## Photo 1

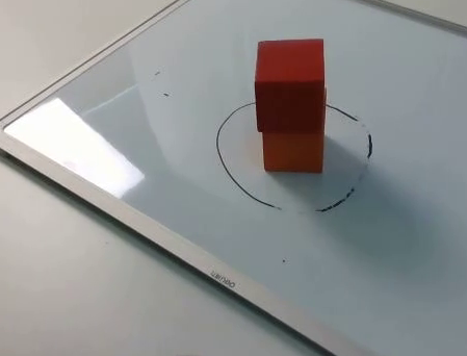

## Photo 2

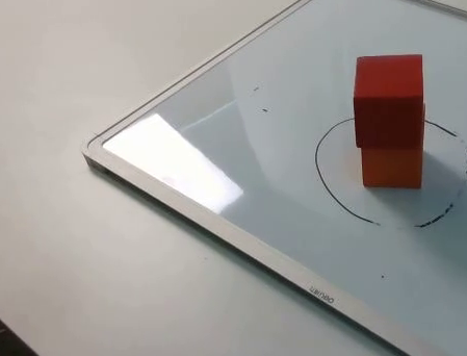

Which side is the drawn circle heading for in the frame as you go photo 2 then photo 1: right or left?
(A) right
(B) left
(B) left
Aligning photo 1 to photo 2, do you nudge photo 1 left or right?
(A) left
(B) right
(B) right
